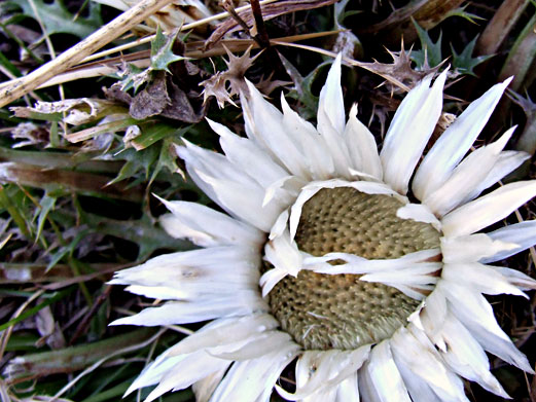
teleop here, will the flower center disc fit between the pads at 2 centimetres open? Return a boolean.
False
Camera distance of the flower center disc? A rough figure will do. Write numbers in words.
Nineteen centimetres
